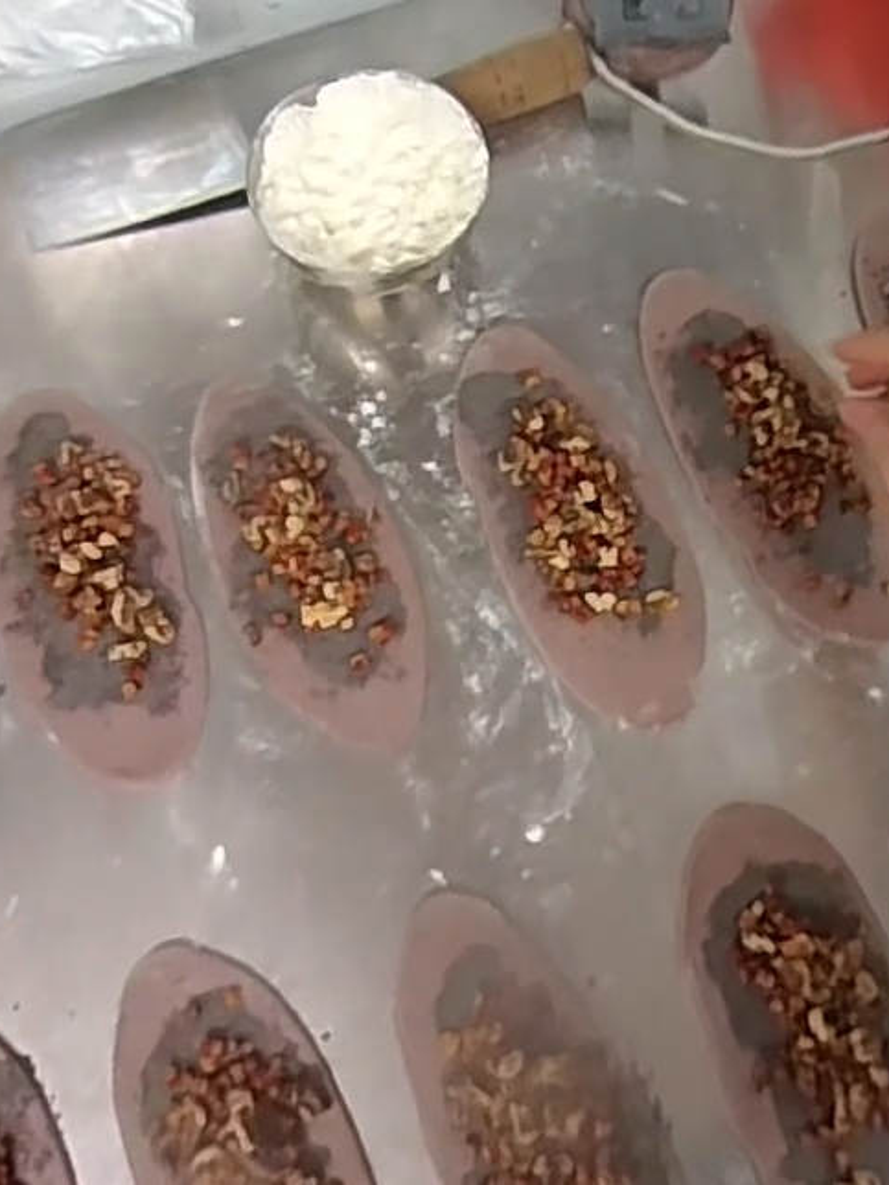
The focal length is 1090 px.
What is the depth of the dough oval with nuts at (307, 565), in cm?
52.2
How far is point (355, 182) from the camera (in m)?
0.528
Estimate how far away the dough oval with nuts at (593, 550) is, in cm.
52.4
